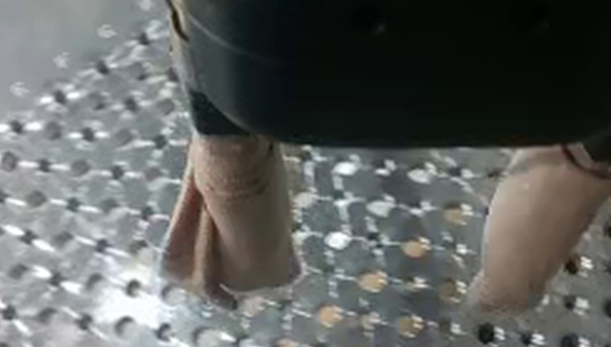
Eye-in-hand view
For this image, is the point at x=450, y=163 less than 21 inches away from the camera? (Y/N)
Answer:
Y.
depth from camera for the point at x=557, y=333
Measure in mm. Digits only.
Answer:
254
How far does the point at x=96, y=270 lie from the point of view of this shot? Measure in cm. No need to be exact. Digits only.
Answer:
28
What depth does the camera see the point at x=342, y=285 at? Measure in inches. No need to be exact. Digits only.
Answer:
11
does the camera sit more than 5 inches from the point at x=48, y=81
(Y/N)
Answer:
Y.
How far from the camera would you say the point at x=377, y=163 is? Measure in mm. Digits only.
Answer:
282
